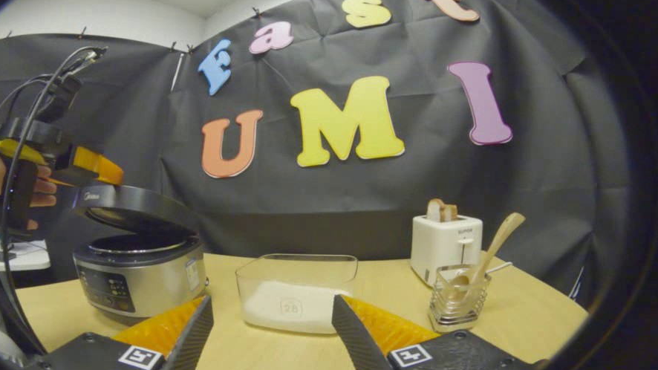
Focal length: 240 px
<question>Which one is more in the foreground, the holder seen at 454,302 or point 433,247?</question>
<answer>the holder seen at 454,302</answer>
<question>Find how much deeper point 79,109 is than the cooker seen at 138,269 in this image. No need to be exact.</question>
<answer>44 cm</answer>
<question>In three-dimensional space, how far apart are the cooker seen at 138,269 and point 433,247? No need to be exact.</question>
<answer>58 cm</answer>
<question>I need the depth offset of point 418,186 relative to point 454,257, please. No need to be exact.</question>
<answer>27 cm</answer>
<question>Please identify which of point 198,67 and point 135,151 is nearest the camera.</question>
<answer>point 135,151</answer>
